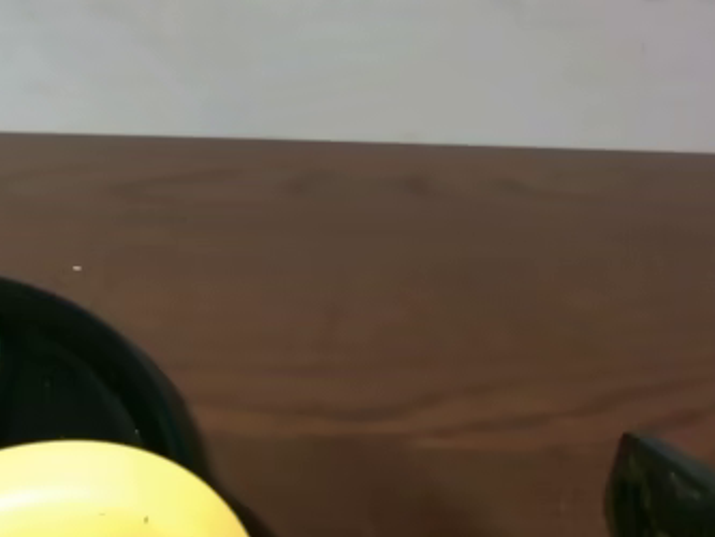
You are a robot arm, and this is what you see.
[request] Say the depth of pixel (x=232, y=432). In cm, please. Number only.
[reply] 32.3
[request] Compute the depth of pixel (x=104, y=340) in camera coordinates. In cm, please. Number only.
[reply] 35.6
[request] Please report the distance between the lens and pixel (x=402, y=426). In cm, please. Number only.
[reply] 34.1
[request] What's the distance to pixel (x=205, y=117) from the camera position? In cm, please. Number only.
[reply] 59.5
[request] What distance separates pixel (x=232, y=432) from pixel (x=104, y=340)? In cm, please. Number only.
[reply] 9.1
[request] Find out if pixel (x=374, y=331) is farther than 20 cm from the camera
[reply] yep
